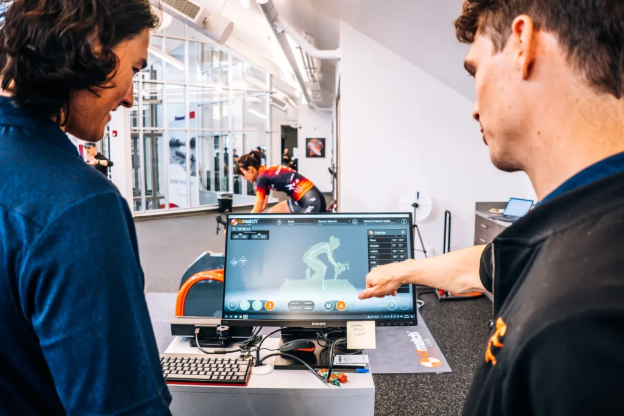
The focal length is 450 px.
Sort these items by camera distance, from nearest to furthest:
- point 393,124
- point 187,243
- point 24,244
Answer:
point 24,244
point 393,124
point 187,243

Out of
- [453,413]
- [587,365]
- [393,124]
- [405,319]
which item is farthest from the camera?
[393,124]

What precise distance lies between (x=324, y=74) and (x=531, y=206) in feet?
17.1

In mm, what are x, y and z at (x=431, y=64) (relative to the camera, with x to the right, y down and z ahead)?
(1201, -1443, 4469)

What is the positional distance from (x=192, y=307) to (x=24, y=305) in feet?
7.44

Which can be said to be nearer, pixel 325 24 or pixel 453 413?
pixel 453 413

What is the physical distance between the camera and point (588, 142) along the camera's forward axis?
1.94 feet

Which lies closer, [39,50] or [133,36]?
[39,50]

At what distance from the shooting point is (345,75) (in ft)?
16.0

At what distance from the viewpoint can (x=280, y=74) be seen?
12734mm

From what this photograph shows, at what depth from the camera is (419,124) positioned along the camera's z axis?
498 centimetres

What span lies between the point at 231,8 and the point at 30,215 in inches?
310

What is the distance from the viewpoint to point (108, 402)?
0.63 m

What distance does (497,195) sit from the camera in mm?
5133

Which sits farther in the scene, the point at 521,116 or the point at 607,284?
the point at 521,116

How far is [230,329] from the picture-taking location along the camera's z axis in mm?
1653

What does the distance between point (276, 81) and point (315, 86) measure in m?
4.39

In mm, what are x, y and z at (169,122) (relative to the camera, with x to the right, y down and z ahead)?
(-3503, -2100, 10969)

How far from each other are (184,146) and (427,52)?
26.8 feet

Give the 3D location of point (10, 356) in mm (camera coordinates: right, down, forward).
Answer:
(-441, 217, 652)

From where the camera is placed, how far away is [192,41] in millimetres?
11109

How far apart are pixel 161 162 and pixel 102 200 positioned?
10.9m

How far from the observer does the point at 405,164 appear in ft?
16.5
